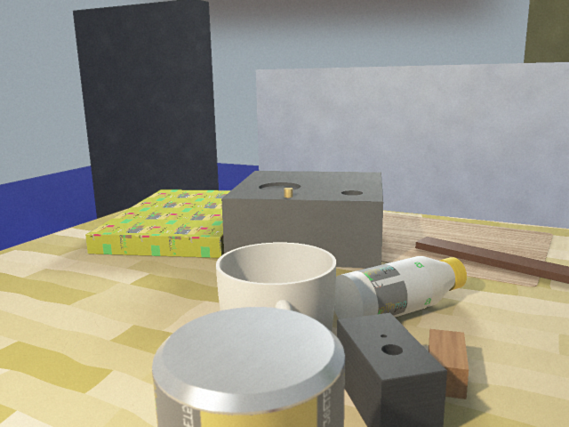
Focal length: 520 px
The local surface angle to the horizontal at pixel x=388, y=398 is 90°.
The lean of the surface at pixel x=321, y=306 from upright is 3°.
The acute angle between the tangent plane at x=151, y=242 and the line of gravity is 0°.
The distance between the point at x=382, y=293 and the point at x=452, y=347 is 0.078 m.
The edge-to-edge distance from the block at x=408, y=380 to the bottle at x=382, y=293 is 0.045 m.
